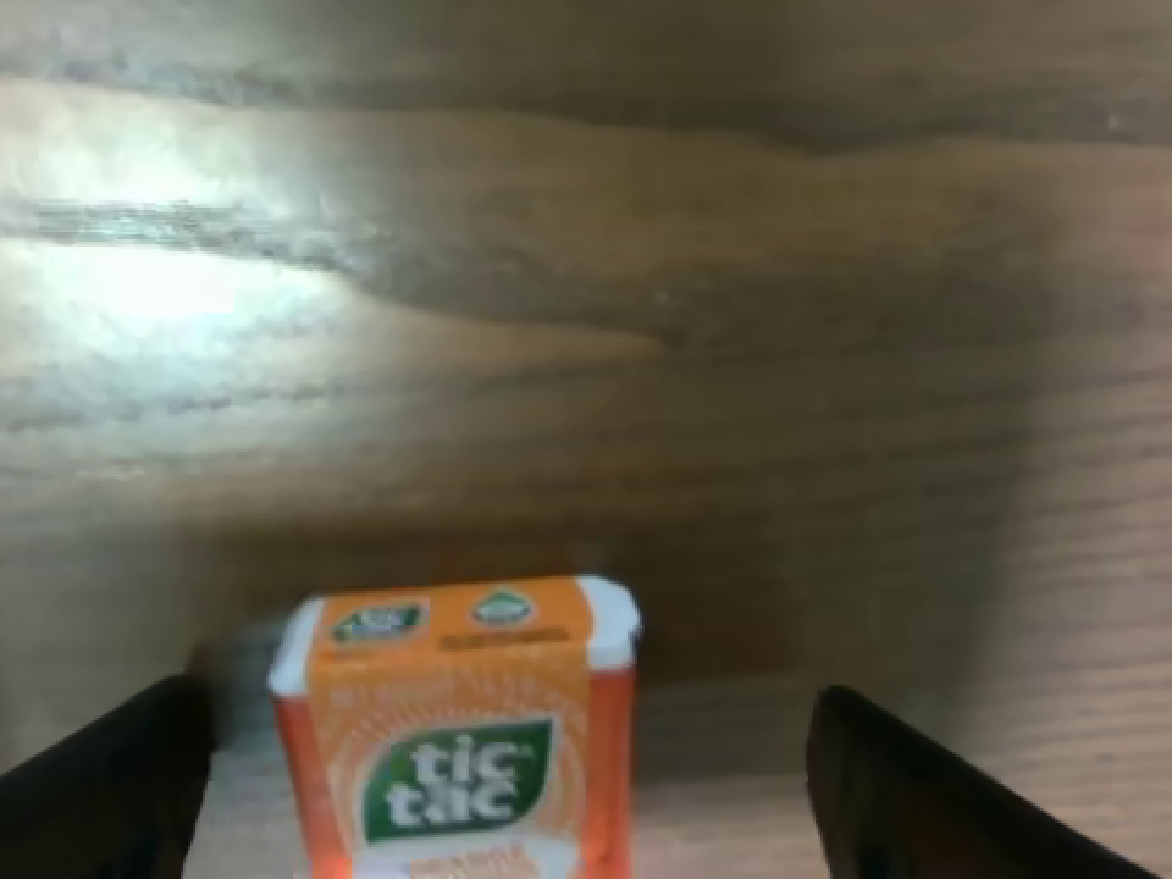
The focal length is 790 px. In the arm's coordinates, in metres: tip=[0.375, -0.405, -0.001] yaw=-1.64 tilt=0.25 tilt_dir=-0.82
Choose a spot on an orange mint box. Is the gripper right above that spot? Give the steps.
Orange mint box: at (455, 731)
Going straight down, the gripper lands at: (492, 734)
Error right in the image: about -0.005 m
Error up in the image: about 0.013 m
Image right, in the arm's axes = (cos(yaw), sin(yaw)) = (cos(-1.64), sin(-1.64)) = (-0.069, -0.998)
Image up, in the arm's axes = (-sin(yaw), cos(yaw)) = (0.998, -0.069)
Move = error right * image right + error up * image up = -0.005 * (-0.069, -0.998) + 0.013 * (0.998, -0.069) = (0.013, 0.004) m
Goal = tip + move = (0.375, -0.405) + (0.013, 0.004) = (0.388, -0.401) m
Distance to move = sqrt(0.013^2 + 0.004^2) = 0.014 m
Lined up (within 0.02 m)? 0.014 < 0.02, so yes
